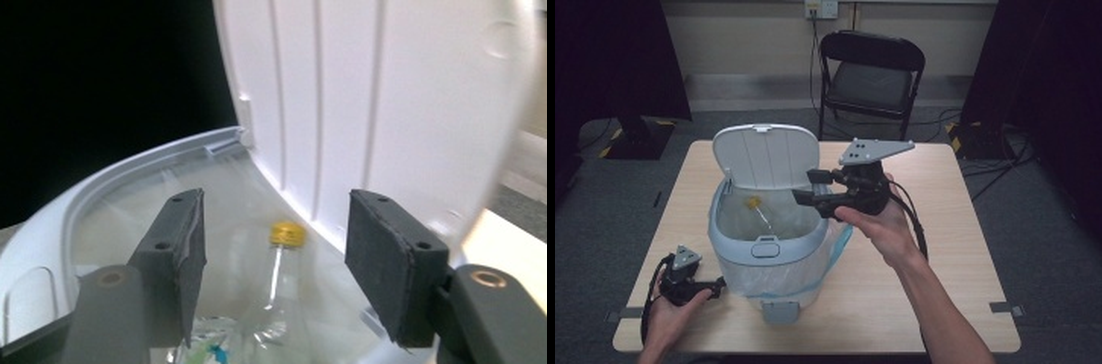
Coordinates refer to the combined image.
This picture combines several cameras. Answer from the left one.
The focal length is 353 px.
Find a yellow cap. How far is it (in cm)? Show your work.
Position in the image: (288, 235)
Edges: (271, 233), (304, 233)
Apparent size = 304 - 271 = 33 px
Real size ≈ 2.7 cm
Distance = focal length · real size / apparent size = 353 · 2.7 / 33 = 28.9 cm
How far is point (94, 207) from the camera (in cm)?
21.8
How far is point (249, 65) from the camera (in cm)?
21.6
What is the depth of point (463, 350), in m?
0.069
